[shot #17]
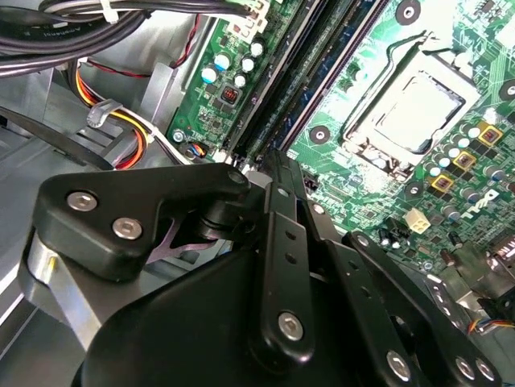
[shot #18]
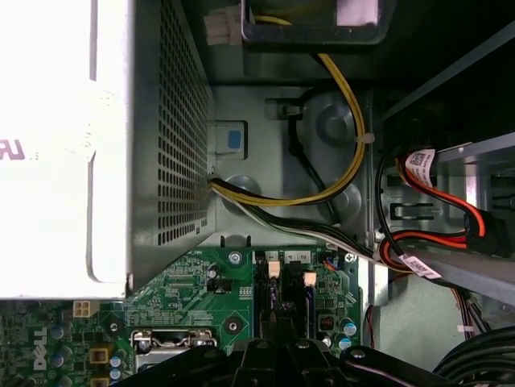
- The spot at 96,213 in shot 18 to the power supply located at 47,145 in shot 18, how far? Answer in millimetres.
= 17
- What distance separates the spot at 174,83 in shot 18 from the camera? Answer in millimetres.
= 99
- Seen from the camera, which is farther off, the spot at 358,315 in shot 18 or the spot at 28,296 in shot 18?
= spot at 358,315 in shot 18
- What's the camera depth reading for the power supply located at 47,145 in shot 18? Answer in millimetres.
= 62
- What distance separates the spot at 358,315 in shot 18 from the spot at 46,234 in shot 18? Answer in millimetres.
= 190
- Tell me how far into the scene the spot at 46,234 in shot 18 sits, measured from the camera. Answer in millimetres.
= 62
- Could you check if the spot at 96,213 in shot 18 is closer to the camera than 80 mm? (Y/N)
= Y
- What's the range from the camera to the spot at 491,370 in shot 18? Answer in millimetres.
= 146
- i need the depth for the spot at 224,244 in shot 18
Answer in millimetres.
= 212
